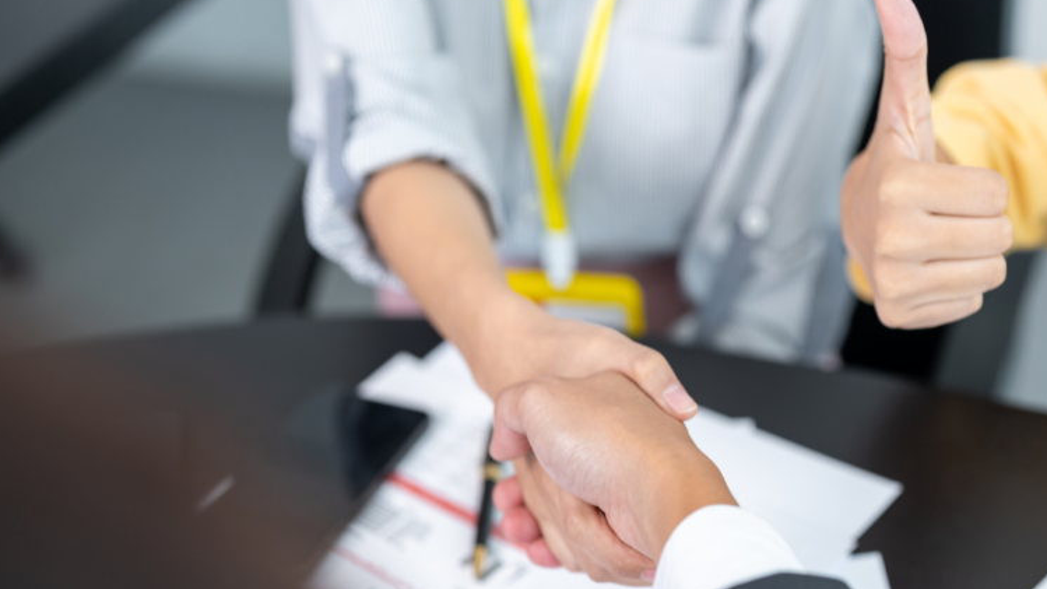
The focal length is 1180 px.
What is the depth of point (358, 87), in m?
1.057
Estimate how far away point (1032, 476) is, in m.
0.899
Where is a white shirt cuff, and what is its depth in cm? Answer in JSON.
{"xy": [716, 557], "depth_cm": 57.0}
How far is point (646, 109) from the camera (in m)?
1.235
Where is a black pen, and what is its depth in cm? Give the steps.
Pixel: (484, 511)
Opposite edges: (477, 579), (494, 430)
Span in pixels = √((494 - 477)² + (579 - 430)²) = 150 px
Actual span ≈ 10.7 cm
Distance = focal length · actual span / span in pixels = 1180 · 10.7 / 150 = 84.2 cm
